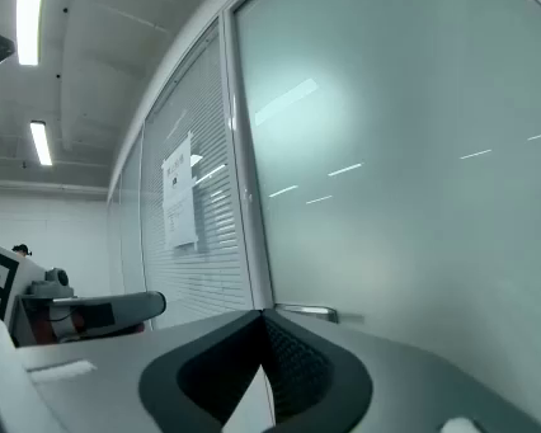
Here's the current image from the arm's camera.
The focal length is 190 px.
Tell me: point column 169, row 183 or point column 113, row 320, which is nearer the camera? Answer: Point column 113, row 320.
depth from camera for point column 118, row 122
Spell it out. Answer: Two hundred five centimetres.
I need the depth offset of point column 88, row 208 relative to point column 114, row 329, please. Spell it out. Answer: Two hundred forty-three centimetres.
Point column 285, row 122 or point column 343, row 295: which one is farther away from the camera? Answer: Point column 285, row 122.
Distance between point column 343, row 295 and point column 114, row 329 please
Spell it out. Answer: Thirty-nine centimetres.
